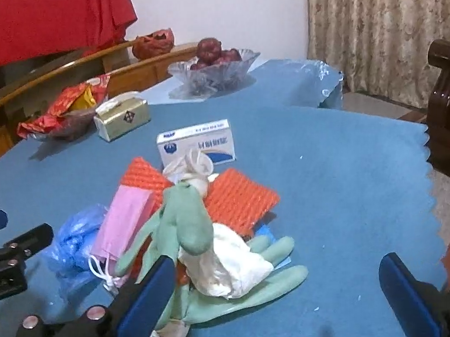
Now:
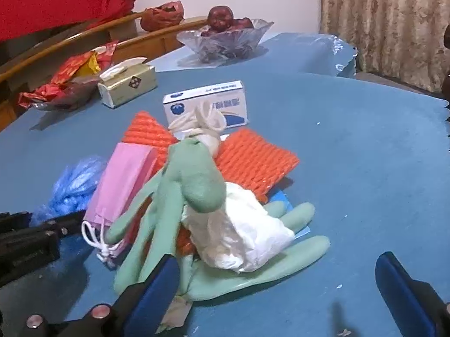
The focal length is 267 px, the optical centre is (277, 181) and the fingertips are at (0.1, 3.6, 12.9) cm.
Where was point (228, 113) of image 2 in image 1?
[217, 152]
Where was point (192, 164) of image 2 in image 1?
[185, 209]
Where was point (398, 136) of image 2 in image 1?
[377, 166]
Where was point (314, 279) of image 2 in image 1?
[295, 303]
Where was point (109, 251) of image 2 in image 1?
[114, 282]
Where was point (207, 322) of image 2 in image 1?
out of view
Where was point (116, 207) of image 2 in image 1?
[121, 243]
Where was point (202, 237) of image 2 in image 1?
[195, 270]
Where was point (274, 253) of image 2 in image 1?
[256, 282]
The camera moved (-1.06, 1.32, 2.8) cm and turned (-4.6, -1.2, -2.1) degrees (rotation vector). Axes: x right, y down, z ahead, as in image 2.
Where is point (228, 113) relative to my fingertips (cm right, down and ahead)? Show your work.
Same point in image 1: (217, 152)
Lens distortion: too large to triangulate
Estimated depth ≈ 33.0 cm
Right of the camera ≈ -6.3 cm
Down from the camera ≈ -8.6 cm
Offset = (right, down, depth) - fingertips = (-6.3, -8.6, 33.0) - (0.1, 3.6, 12.9) = (-6.4, -12.2, 20.1) cm
Is that point where the fingertips would close? no
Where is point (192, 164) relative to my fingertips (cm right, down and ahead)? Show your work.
Same point in image 1: (185, 209)
Lens distortion: too large to triangulate
Estimated depth ≈ 15.5 cm
Right of the camera ≈ -5.1 cm
Down from the camera ≈ -1.0 cm
Offset = (right, down, depth) - fingertips = (-5.1, -1.0, 15.5) - (0.1, 3.6, 12.9) = (-5.2, -4.6, 2.6) cm
Is that point where the fingertips would close? no
